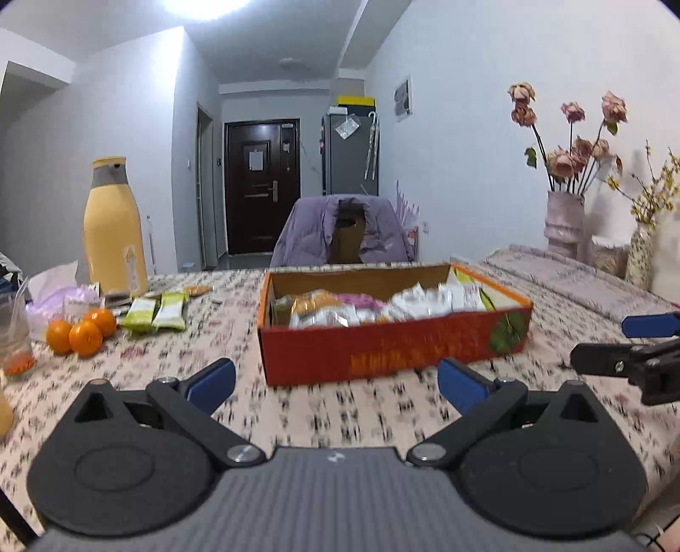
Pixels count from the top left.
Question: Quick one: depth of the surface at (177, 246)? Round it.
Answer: 2.7 meters.

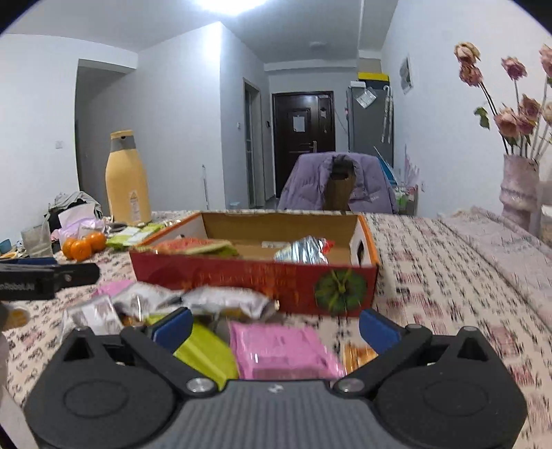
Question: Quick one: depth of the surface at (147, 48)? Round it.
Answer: 2.4 meters.

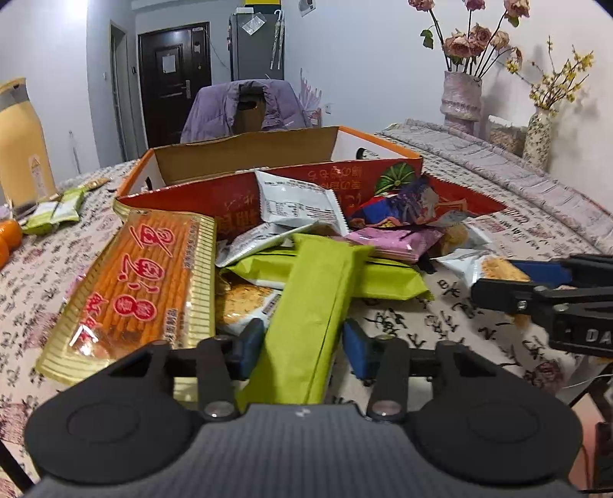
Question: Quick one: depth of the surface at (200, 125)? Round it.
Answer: 1.1 meters.

